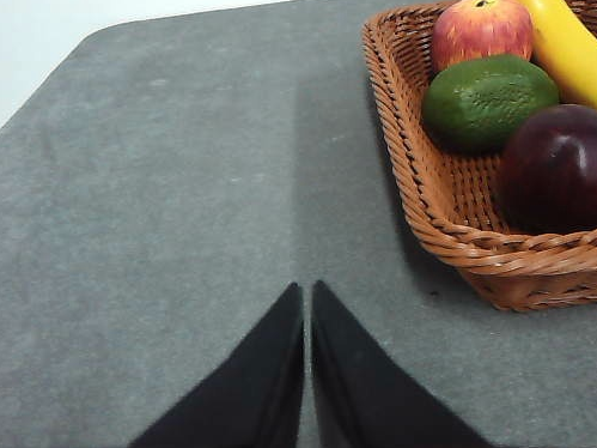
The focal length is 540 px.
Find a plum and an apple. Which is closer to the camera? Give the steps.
Plum: at (572, 167), depth ≈ 24.0 cm
Apple: at (483, 29), depth ≈ 35.7 cm
Compare the depths: 24.0 < 35.7
Closer: plum
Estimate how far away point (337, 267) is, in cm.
28.9
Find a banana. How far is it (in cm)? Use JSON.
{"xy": [579, 47], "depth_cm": 35.3}
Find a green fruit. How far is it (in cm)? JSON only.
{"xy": [488, 101], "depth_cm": 31.3}
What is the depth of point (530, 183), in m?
0.25
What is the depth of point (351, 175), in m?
0.36
